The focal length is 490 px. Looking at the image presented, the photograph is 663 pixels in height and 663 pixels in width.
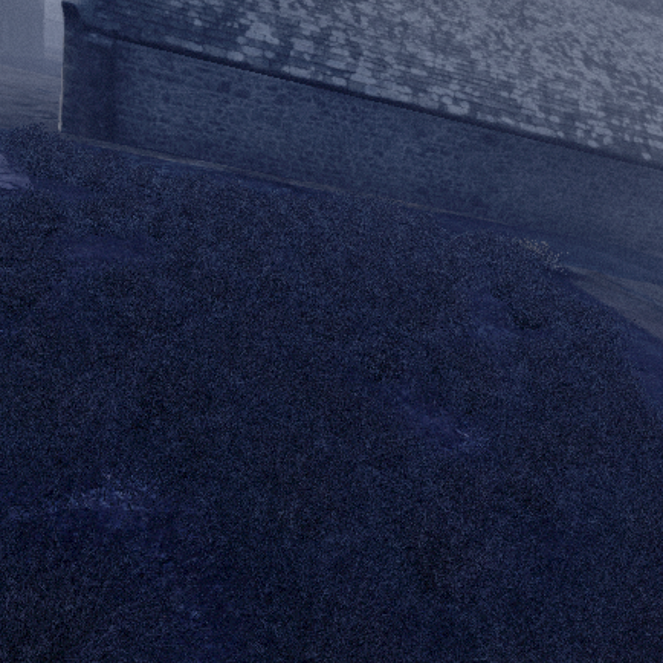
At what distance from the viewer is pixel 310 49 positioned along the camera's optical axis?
14.0 metres

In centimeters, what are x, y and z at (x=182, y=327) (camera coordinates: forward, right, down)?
(487, -153, -5)

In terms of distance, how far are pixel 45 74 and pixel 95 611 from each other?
32.1 metres

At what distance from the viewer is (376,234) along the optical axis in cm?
956

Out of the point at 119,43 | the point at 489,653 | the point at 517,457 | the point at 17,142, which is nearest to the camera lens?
the point at 489,653

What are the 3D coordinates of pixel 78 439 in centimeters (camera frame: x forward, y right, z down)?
(320, -171, 72)

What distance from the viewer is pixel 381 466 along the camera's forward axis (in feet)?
12.6

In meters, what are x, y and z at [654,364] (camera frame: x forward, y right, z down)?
(8.24, 5.06, 0.49)

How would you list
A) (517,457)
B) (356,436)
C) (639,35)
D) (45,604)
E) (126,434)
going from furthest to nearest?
1. (639,35)
2. (517,457)
3. (356,436)
4. (126,434)
5. (45,604)

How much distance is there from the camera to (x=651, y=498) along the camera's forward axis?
13.4 ft

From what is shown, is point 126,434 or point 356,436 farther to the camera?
point 356,436

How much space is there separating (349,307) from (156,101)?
1092 cm

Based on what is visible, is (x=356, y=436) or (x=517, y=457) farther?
(x=517, y=457)

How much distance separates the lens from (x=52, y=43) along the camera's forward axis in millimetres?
61463

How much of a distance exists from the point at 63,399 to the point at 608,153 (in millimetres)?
17918

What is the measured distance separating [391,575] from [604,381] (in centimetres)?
442

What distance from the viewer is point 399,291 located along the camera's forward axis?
673 cm

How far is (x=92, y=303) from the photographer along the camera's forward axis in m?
4.74

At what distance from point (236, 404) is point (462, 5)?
1813 centimetres

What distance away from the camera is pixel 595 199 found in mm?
17203

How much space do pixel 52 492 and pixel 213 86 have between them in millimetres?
13234

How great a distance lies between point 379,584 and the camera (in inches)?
110

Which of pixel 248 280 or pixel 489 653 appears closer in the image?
pixel 489 653
